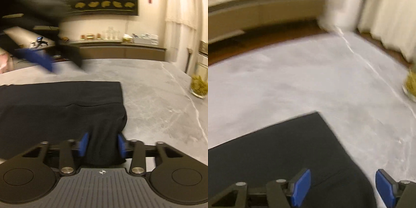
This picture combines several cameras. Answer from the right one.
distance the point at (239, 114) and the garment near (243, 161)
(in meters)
about 0.093 m

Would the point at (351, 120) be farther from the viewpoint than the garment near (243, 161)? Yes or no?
yes

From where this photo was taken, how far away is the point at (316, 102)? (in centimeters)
about 33.8 cm

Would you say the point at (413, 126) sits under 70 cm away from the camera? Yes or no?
yes

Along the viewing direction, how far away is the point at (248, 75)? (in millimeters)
about 387 mm

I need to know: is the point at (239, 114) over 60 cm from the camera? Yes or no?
no

